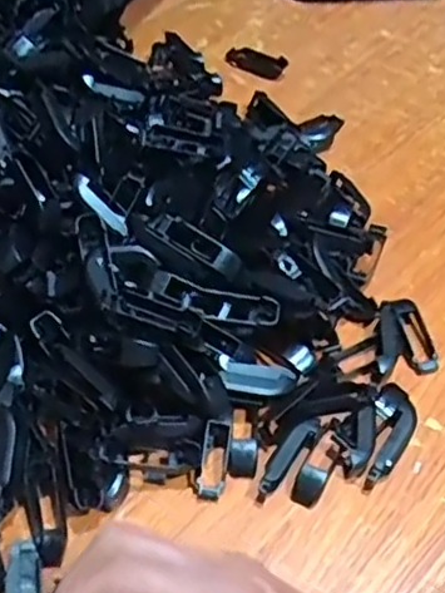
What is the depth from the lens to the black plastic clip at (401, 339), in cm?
45.4
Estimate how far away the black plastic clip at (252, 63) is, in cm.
62.7
